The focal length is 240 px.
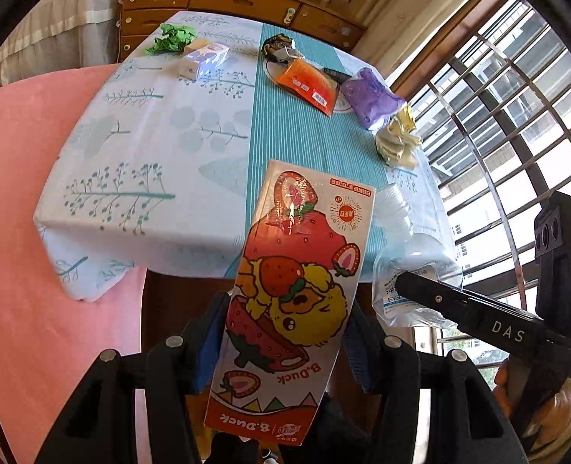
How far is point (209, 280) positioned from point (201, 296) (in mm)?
67

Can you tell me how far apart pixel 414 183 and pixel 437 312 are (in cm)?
32.9

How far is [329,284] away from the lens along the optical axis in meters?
0.09

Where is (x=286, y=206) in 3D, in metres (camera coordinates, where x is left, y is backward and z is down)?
(0.000, -0.097, -0.010)

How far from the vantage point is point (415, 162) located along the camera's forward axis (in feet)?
1.18

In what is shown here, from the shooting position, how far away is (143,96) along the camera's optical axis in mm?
243

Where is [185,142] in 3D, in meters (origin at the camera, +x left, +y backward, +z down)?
(0.114, -0.242, -0.104)

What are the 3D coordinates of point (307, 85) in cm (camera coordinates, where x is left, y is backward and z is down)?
(-3.9, -35.1, -25.2)

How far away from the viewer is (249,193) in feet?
0.82

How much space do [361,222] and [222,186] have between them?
177mm

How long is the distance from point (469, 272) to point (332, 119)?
0.72 metres

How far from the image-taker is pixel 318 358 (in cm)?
8.9

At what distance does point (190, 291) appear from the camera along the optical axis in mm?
782

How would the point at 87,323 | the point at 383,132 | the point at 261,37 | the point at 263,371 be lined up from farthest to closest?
1. the point at 261,37
2. the point at 383,132
3. the point at 87,323
4. the point at 263,371

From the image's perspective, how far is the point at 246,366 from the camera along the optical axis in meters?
0.09

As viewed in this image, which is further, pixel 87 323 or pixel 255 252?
pixel 87 323

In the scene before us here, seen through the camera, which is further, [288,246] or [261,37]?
[261,37]

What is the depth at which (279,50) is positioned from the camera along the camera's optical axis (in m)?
0.35

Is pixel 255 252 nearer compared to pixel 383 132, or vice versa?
pixel 255 252

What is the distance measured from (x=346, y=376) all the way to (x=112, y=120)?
1120mm

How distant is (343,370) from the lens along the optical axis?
34.65 inches

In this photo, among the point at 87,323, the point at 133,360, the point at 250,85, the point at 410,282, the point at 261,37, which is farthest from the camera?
the point at 261,37

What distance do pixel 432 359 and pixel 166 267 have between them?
0.932ft
